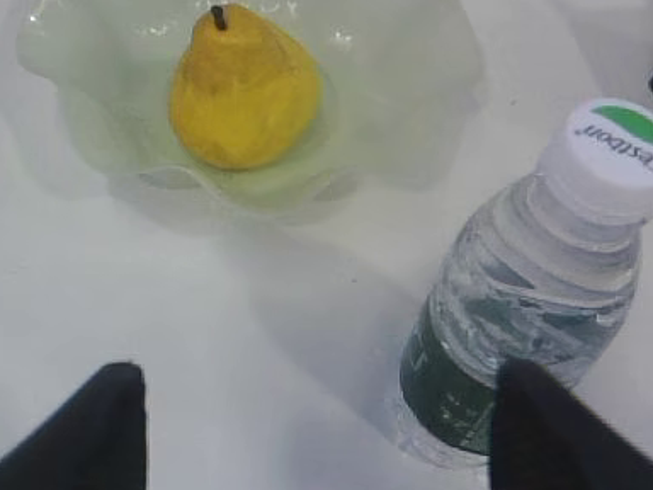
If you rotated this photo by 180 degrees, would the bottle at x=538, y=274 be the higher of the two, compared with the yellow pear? yes
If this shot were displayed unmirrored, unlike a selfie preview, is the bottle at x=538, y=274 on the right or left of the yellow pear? right
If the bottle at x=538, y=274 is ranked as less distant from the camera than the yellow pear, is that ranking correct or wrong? correct
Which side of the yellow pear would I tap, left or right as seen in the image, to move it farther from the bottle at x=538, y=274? right
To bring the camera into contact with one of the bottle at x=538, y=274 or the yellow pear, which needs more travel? the yellow pear
